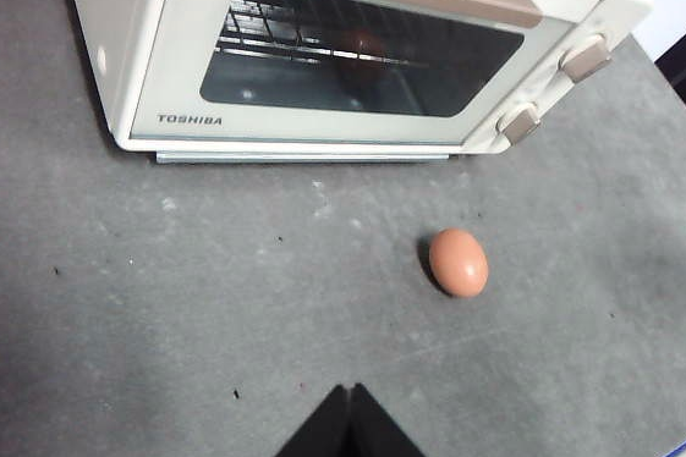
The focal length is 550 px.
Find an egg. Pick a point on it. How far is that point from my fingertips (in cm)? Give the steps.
Where the fingertips would meet: at (355, 399), depth ≈ 12.3 cm
Egg: at (456, 255), depth ≈ 44.6 cm
Ahead = object depth - fingertip depth = 44.6 - 12.3 = 32.3 cm
Right of the fingertips ≈ 8.4 cm
Down from the fingertips ≈ -3.8 cm
Distance = sqrt(ahead^2 + right^2 + down^2) = sqrt(32.3^2 + 8.4^2 + (-3.8)^2) = 33.6 cm
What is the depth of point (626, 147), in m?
0.771
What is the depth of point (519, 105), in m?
0.484
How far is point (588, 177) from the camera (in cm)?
67.6
